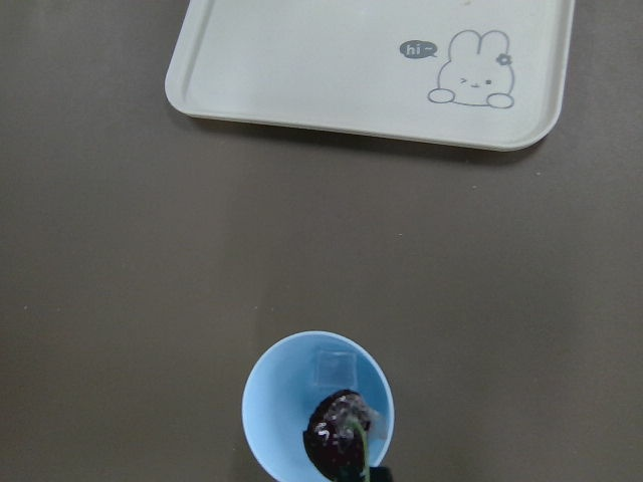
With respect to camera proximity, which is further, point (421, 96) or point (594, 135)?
point (421, 96)

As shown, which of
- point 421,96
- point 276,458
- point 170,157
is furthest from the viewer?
point 170,157

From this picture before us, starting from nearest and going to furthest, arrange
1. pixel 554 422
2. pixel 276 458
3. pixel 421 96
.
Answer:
pixel 276 458
pixel 554 422
pixel 421 96

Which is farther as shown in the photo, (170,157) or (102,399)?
(170,157)

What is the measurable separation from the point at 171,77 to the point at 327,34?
0.14 m

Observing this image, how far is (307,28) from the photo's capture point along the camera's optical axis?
385 mm

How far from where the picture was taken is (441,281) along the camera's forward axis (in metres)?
0.31

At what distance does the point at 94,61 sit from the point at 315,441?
1.343ft

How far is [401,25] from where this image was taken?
36.5 centimetres

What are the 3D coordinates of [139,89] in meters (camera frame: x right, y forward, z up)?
(-0.163, 0.412, 0.133)

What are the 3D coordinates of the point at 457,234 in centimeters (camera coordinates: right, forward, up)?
(9.2, 31.8, 0.3)

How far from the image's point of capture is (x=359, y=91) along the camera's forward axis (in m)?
0.36

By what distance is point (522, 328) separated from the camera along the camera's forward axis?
29.4 cm

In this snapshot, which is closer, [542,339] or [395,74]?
[542,339]

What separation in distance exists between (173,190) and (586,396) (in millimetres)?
326

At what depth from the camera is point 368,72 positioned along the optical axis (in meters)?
0.36

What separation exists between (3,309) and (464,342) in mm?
372

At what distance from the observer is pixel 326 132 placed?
361mm

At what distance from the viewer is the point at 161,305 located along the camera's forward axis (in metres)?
0.36

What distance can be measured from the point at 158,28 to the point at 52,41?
0.383 ft

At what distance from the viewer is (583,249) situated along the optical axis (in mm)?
298

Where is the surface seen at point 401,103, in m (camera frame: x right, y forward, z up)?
(0.059, 0.349, 0.102)

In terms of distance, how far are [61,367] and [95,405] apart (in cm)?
4.4
